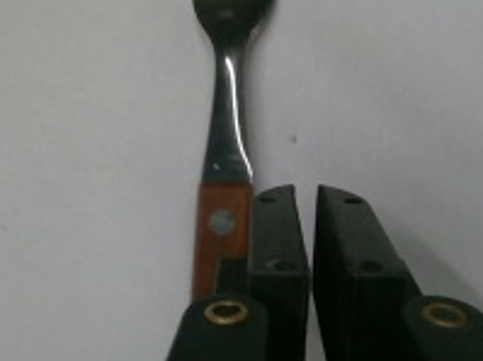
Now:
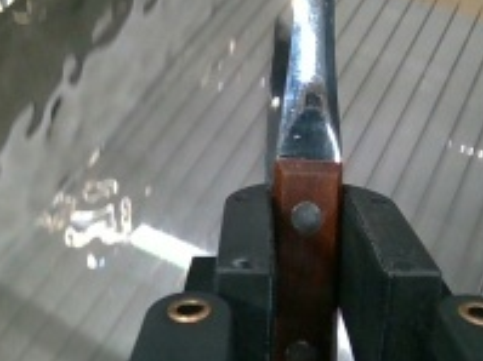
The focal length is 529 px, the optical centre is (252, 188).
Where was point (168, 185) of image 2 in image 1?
out of view
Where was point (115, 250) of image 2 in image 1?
out of view
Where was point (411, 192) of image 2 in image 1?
out of view
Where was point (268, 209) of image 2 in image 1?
on the gripper
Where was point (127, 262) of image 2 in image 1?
out of view
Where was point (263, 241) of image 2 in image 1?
on the gripper
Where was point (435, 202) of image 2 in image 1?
out of view
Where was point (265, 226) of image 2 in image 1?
on the gripper
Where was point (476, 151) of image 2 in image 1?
out of view
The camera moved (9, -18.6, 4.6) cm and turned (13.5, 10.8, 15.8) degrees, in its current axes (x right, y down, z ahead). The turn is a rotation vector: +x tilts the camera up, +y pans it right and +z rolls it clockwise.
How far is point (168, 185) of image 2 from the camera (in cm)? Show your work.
Same point in image 1: out of view, so can't triangulate
Depth by eye ≈ 19.9 cm
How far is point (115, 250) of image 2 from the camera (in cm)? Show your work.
Same point in image 1: out of view, so can't triangulate
Depth by eye ≈ 18.7 cm
